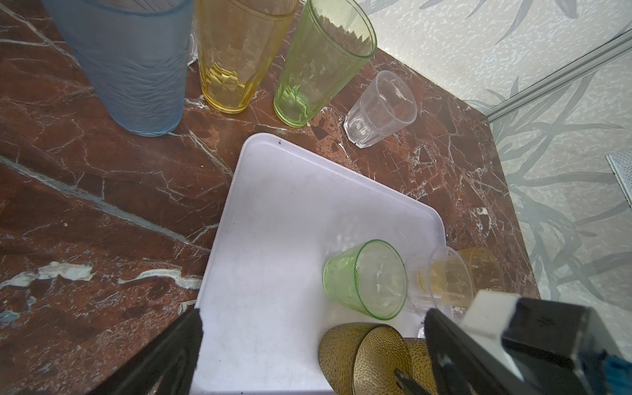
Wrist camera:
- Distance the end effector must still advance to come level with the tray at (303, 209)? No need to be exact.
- Around 0.20 meters forward.
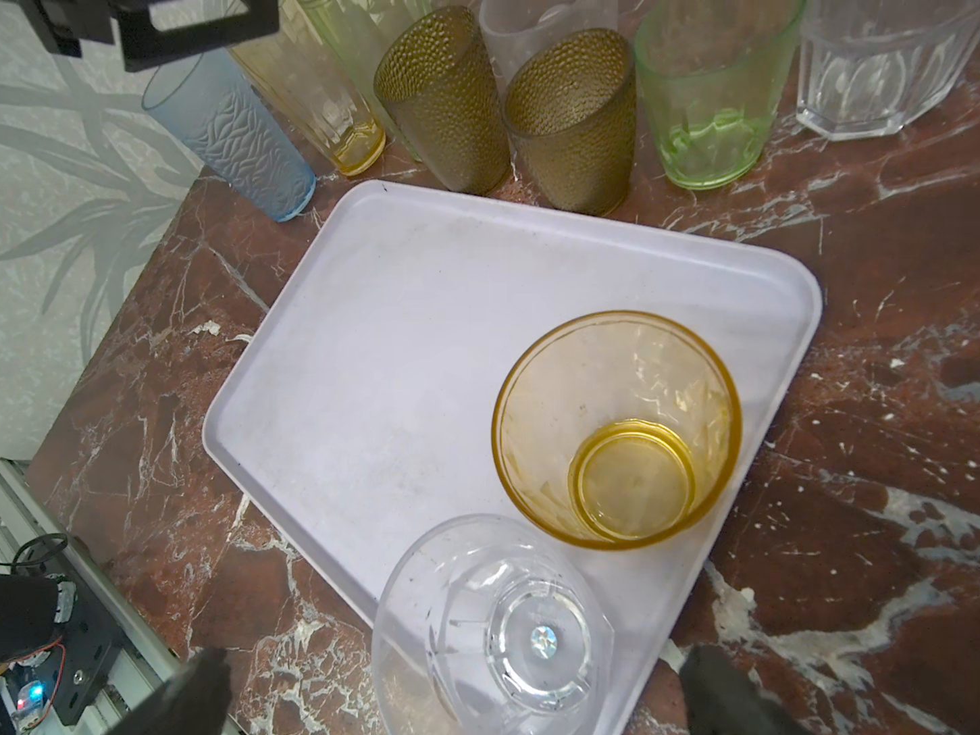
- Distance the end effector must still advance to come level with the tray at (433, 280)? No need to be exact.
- Around 0.30 meters forward.
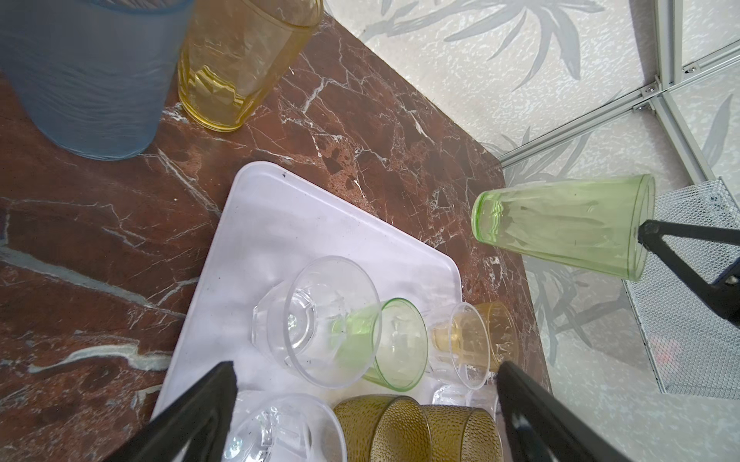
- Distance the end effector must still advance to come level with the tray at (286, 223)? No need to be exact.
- Around 0.19 meters forward.
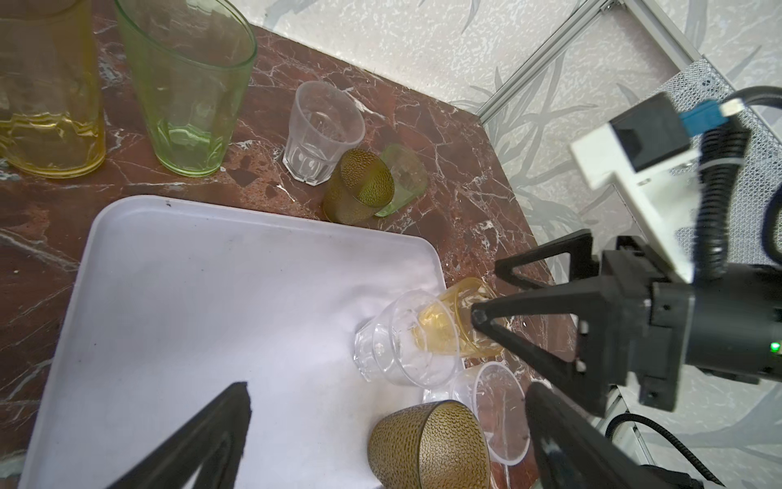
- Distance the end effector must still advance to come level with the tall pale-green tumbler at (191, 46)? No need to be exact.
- Around 0.21 meters forward.
